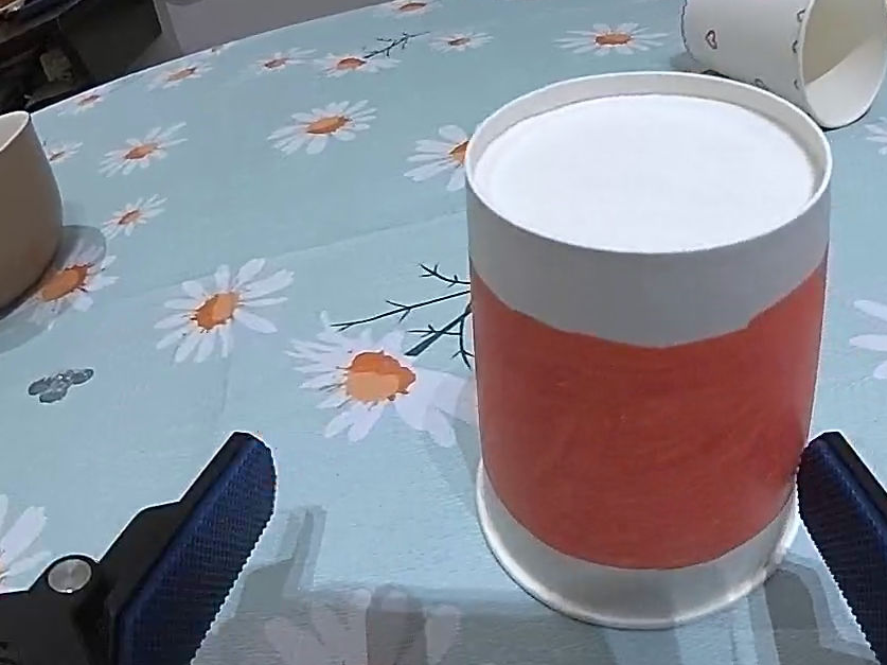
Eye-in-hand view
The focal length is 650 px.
Question: Reading the picture upward from its lower edge, which comes last, the red-banded paper cup at x=649, y=219 or the white cup at x=755, y=27?
Answer: the white cup

Question: In a camera frame with z pointing forward, is the z-offset from the white cup at x=755, y=27 to the red-banded paper cup at x=649, y=219 positive or negative?
Answer: negative

Question: If the photo is cropped starting at the lower edge, would the red-banded paper cup at x=649, y=219 be removed before the white cup at x=755, y=27?
Answer: yes

